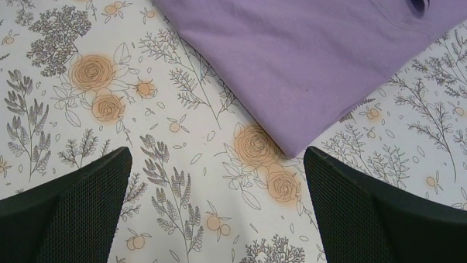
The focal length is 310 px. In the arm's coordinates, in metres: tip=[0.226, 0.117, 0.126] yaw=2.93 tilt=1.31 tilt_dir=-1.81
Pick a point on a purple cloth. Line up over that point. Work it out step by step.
Purple cloth: at (306, 15)
Going straight down, the gripper lands at: (204, 196)
Offset right in the image ≈ 0.101 m
Offset up in the image ≈ 0.181 m
Image right, in the arm's axes = (cos(yaw), sin(yaw)) = (cos(2.93), sin(2.93)) = (-0.978, 0.210)
Image up, in the arm's axes = (-sin(yaw), cos(yaw)) = (-0.210, -0.978)
Move = offset right × image right + offset up × image up = 0.101 × (-0.978, 0.210) + 0.181 × (-0.210, -0.978) = (-0.137, -0.156) m
Target = tip + move = (0.226, 0.117) + (-0.137, -0.156) = (0.089, -0.039) m
Length of the move = √((-0.137)² + (-0.156)²) = 0.208 m
Lined up before the move (within 0.02 m)? 0.208 ≥ 0.02, so no
